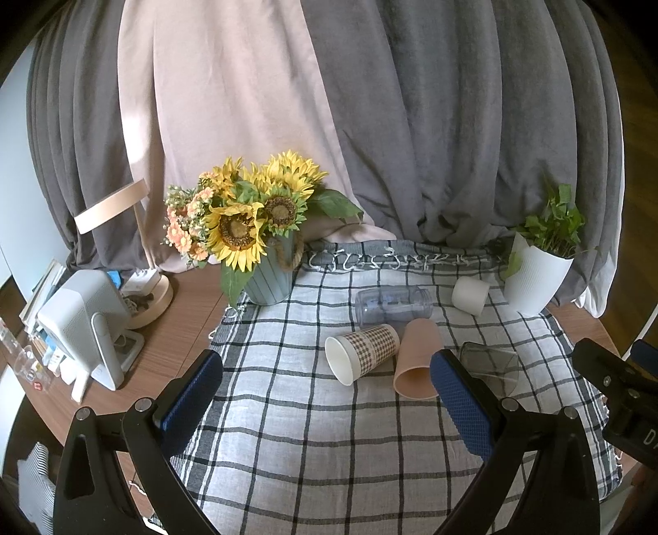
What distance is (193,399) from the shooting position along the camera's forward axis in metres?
0.08

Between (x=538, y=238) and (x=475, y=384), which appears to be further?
(x=538, y=238)

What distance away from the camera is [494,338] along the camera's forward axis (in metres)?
0.37

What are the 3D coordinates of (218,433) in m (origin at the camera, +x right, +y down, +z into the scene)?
(-0.148, 0.212, 0.278)

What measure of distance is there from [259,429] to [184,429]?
0.884ft

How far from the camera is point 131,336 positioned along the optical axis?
1.365 ft

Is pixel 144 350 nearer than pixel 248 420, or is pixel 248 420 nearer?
pixel 248 420

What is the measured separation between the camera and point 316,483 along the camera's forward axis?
0.23 meters

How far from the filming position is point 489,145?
34.0cm

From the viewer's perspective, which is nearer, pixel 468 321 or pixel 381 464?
pixel 381 464

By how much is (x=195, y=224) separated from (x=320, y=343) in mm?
265

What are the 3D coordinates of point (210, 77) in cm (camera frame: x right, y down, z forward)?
(-22.2, -38.7, 33.0)

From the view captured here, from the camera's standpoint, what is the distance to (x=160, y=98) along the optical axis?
1.146 feet

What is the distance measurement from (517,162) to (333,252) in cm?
47.7

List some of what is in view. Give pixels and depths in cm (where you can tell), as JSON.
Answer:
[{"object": "pink cup", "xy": [418, 364], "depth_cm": 27.9}, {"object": "white plant pot", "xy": [535, 284], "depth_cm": 35.7}, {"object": "clear tumbler", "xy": [393, 305]}, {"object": "checked cloth", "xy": [329, 432], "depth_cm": 28.3}, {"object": "smoky grey square glass", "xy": [492, 366]}, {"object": "white cup", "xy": [471, 295], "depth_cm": 40.0}]

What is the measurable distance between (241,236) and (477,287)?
401 millimetres

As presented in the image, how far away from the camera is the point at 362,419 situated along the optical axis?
0.968 ft

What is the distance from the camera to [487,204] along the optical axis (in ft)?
1.40
